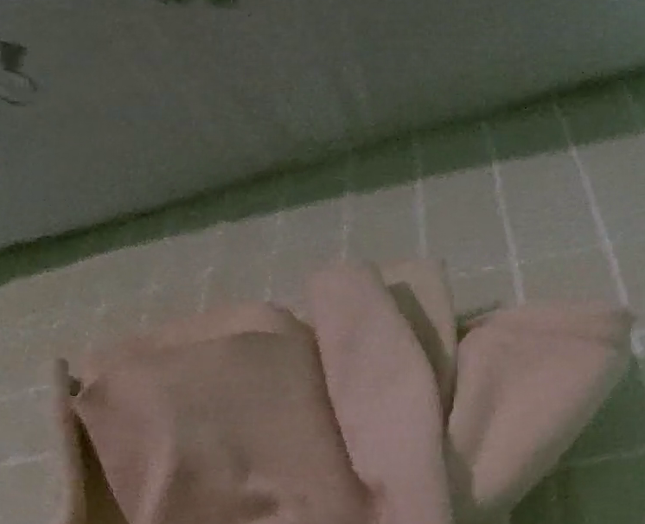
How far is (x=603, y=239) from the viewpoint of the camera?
9.33 inches

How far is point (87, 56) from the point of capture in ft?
1.062

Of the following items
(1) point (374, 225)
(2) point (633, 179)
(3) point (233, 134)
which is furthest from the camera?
(3) point (233, 134)

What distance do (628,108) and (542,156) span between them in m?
0.056

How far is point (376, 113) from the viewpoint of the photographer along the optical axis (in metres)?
0.352

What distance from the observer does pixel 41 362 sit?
0.350 metres

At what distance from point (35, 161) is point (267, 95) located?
16.7 centimetres

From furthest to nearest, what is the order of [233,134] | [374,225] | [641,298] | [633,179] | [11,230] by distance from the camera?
1. [11,230]
2. [233,134]
3. [374,225]
4. [633,179]
5. [641,298]

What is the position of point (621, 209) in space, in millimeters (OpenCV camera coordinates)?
(120, -25, 244)

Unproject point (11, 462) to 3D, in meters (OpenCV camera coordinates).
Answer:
(-0.169, 0.096, 0.302)

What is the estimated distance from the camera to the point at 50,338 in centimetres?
36.5

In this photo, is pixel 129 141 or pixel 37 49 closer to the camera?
pixel 37 49

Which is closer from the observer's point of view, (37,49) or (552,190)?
(552,190)

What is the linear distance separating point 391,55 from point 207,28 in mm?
95

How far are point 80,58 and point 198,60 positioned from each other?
0.216 ft

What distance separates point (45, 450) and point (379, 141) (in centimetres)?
23.9

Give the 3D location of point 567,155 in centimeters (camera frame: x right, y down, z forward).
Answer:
(11.0, -5.3, 28.1)

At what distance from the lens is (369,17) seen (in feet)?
1.014

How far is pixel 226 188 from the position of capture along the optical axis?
1.271 feet

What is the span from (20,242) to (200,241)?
0.224 metres

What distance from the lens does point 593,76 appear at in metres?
0.322

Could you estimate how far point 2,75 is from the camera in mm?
330
